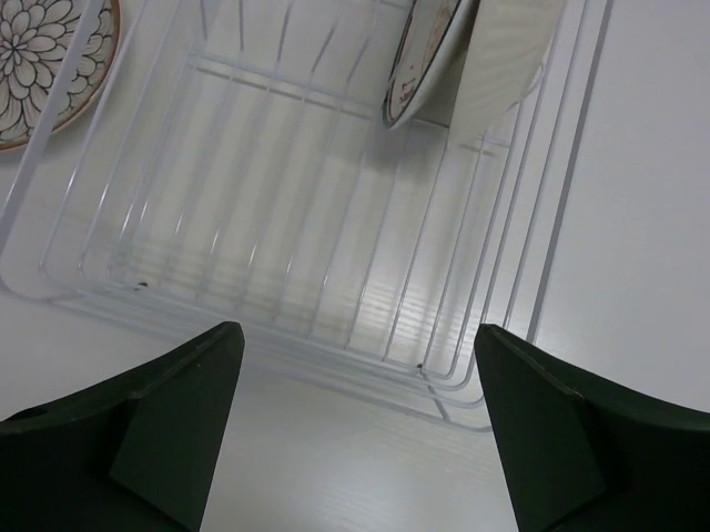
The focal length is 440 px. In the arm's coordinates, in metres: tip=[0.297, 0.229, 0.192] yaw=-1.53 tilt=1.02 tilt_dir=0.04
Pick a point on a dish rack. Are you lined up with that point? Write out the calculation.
Dish rack: at (237, 187)
Going straight down, the gripper lands at: (359, 340)
Offset right in the picture: about -0.099 m
Offset up in the picture: about 0.126 m
Picture right, in the arm's axes = (cos(yaw), sin(yaw)) = (cos(-1.53), sin(-1.53)) = (0.041, -0.999)
Picture up, in the arm's axes = (-sin(yaw), cos(yaw)) = (0.999, 0.041)
Move = offset right * picture right + offset up * picture up = -0.099 * (0.041, -0.999) + 0.126 * (0.999, 0.041) = (0.122, 0.104) m
New position = tip + move = (0.297, 0.229) + (0.122, 0.104) = (0.419, 0.333) m
Distance to move = sqrt(0.122^2 + 0.104^2) = 0.160 m
Lined up (within 0.02 m)? 0.160 >= 0.02, so no
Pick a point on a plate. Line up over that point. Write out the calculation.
Plate: at (38, 28)
Going straight down, the gripper lands at: (359, 340)
Offset right in the picture: about -0.272 m
Offset up in the picture: about 0.267 m
Picture right, in the arm's axes = (cos(yaw), sin(yaw)) = (cos(-1.53), sin(-1.53)) = (0.041, -0.999)
Picture up, in the arm's axes = (-sin(yaw), cos(yaw)) = (0.999, 0.041)
Move = offset right * picture right + offset up * picture up = -0.272 * (0.041, -0.999) + 0.267 * (0.999, 0.041) = (0.256, 0.283) m
New position = tip + move = (0.297, 0.229) + (0.256, 0.283) = (0.553, 0.512) m
Distance to move = sqrt(0.256^2 + 0.283^2) = 0.382 m
Lined up already (within 0.02 m)? 0.382 >= 0.02, so no
